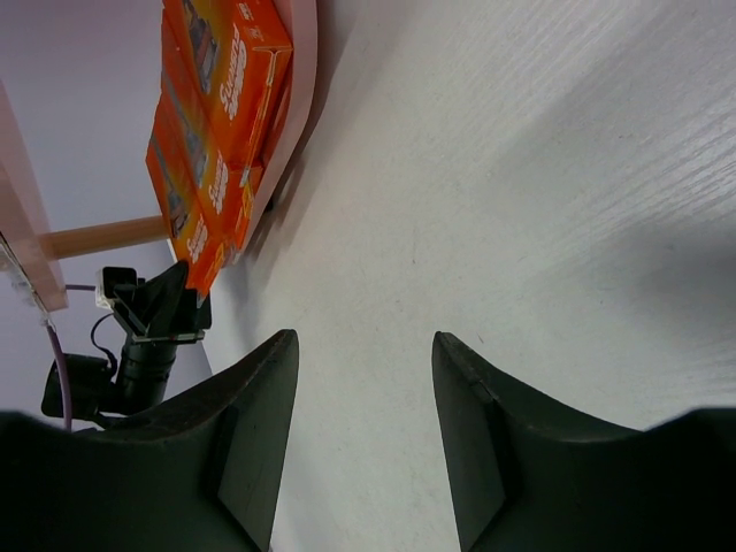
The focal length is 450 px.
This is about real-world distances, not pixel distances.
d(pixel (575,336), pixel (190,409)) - 6.0in
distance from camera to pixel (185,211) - 17.5in
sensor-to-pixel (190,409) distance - 3.1in
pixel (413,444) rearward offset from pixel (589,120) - 5.9in
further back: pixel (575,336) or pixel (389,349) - Pixel (389,349)
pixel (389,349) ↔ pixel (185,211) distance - 10.4in
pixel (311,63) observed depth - 10.5in
